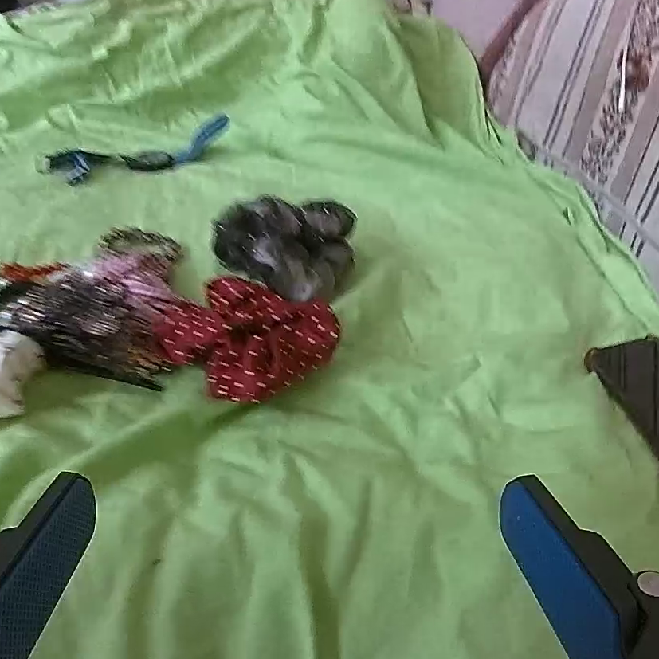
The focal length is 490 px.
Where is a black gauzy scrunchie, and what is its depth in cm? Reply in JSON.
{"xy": [296, 251], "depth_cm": 29.9}
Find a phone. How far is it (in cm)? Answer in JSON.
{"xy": [641, 370], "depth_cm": 28.2}
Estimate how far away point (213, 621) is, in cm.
16.1
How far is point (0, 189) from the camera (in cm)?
42.1
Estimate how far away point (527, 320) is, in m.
0.317
